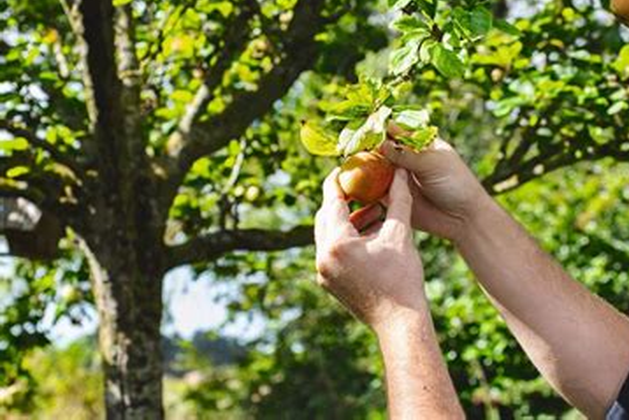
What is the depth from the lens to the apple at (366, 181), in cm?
176.8
